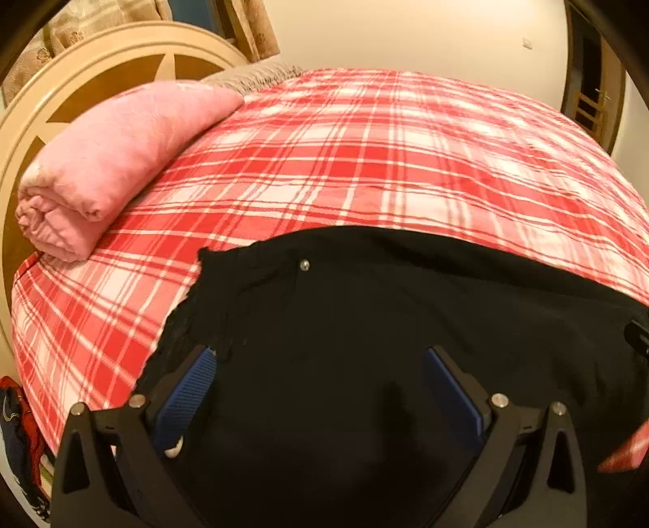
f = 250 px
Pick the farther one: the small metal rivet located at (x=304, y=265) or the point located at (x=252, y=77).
the point located at (x=252, y=77)

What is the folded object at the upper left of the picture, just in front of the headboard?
A folded pink blanket or towel

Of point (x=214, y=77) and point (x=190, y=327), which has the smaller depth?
point (x=190, y=327)

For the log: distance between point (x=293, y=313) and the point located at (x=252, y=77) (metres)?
0.925 m

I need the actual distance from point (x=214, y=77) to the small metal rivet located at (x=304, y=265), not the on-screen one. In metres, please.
0.923 m

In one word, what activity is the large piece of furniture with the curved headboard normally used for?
Sleeping

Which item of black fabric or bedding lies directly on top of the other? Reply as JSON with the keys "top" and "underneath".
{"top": "black cloth", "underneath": "red and white plaid bedding"}

